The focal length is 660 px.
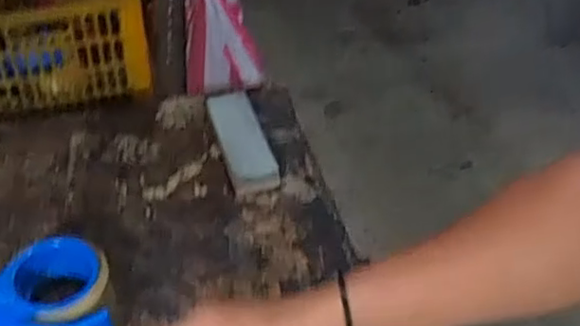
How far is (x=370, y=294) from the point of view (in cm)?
44.2

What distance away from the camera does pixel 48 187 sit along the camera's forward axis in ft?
2.519

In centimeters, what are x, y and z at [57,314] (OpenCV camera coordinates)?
(-20.4, 13.2, 57.1)

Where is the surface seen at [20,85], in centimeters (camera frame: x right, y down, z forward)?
(-38.3, -11.0, 91.7)

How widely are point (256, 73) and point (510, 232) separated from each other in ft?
1.941

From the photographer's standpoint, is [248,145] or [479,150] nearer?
[248,145]

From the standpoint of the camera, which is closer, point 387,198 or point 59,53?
point 59,53

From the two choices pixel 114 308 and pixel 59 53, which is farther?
pixel 59 53

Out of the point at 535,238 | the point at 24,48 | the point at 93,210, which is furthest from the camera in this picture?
the point at 24,48

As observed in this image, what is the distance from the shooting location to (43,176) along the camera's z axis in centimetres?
77.1

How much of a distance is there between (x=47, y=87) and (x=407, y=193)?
1.231 meters

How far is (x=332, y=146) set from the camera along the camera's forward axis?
6.550ft

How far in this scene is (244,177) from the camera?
74.4 centimetres

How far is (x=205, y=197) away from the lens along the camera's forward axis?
2.428 ft

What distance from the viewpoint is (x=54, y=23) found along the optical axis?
2.806ft

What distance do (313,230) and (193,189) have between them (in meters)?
0.142

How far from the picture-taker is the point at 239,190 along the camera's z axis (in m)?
0.740

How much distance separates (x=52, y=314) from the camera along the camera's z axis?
572mm

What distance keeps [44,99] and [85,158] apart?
238 millimetres

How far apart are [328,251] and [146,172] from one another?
23.3 centimetres

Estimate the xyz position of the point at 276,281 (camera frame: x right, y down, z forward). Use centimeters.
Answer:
(-1.4, 11.8, 66.5)

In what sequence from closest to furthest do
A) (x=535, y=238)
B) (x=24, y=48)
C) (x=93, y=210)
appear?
(x=535, y=238), (x=93, y=210), (x=24, y=48)

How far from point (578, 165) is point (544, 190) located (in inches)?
0.99
